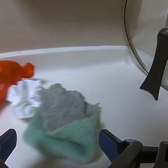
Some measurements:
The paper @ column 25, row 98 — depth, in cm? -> I'd estimate 25.5 cm.
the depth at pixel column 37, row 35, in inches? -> That's 14.0 in.
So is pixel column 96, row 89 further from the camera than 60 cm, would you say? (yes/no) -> No.
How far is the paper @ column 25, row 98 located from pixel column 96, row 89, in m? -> 0.180 m
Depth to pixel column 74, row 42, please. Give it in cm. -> It's 42.3 cm away.
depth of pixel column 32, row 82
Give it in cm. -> Pixel column 32, row 82 sits about 27.8 cm away.
